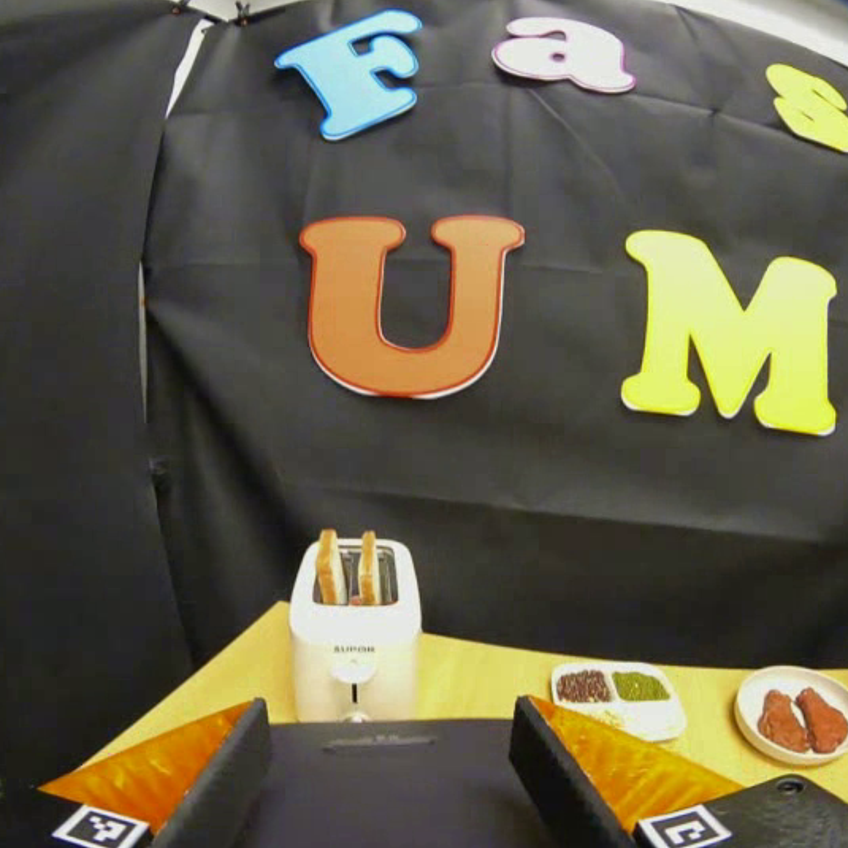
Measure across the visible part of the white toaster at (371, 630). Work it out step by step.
Real span ≈ 11.8 cm
Edges: (290, 632), (420, 629)
Span in the image = √((420 − 290)² + (632 − 629)²) = 130 px
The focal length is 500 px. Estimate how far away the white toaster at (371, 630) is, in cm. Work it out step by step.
Distance from the camera = focal length × real span / span in the image = 500 × 11.8 / 130 = 45.4 cm
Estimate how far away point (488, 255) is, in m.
0.640
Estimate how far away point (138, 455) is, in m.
0.737
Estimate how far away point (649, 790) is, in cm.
8.4
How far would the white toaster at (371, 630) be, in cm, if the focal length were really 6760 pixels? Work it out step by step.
Distance from the camera = focal length × real span / span in the image = 6760 × 11.8 / 130 = 613.6 cm
